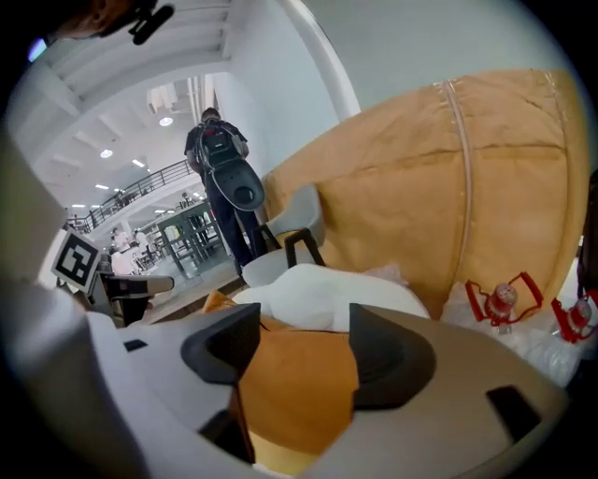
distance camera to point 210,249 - 79.0 in
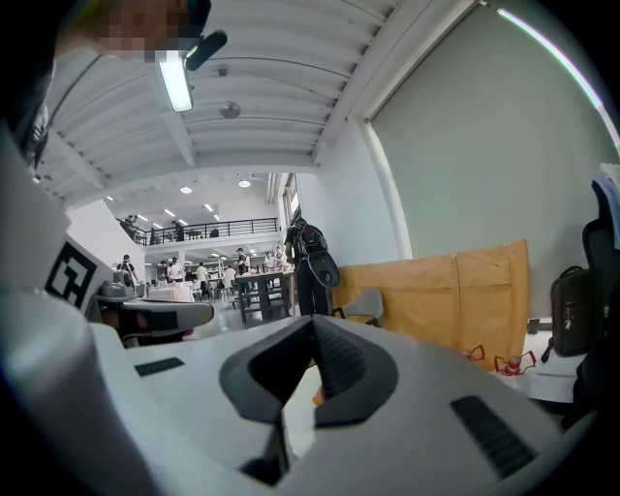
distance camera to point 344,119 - 56.2 in
